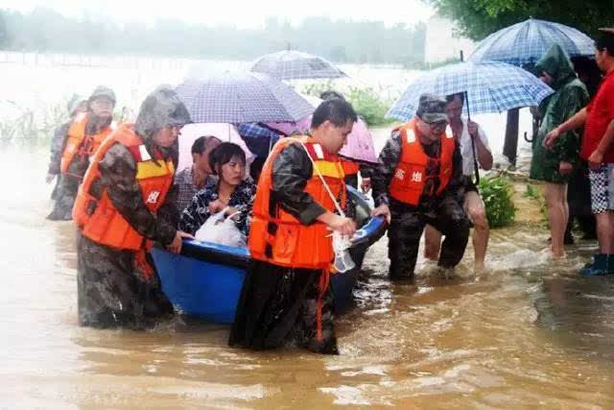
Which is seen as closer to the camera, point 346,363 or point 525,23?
point 346,363

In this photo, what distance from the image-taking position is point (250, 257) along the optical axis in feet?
16.9

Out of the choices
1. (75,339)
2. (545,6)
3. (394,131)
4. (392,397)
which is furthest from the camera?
(545,6)

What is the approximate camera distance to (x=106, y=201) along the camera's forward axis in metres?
5.23

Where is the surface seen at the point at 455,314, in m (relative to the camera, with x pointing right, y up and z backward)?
(1.04, -0.77, -6.27)

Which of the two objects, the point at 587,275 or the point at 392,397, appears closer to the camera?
the point at 392,397

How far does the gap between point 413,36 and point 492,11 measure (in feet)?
174

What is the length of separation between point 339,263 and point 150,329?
129 cm

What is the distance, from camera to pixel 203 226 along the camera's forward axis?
19.2 ft

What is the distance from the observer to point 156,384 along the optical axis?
15.3 ft

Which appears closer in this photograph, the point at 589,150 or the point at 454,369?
the point at 454,369

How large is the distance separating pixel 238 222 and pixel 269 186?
44.8 inches

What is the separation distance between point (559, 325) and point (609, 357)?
726 mm

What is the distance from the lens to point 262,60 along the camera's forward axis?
957cm

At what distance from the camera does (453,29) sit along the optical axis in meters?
15.9

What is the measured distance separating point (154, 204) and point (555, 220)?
3.78m

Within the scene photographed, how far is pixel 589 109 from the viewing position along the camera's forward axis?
22.9 ft

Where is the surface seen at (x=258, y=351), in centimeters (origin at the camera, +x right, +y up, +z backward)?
(-28, -85, -519)

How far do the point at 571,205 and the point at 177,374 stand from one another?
16.3 ft

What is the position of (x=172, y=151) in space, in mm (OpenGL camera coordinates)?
(-824, 328, -5480)

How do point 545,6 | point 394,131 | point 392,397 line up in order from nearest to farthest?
point 392,397, point 394,131, point 545,6

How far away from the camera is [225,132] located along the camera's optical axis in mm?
7461

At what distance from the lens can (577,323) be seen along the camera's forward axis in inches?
237
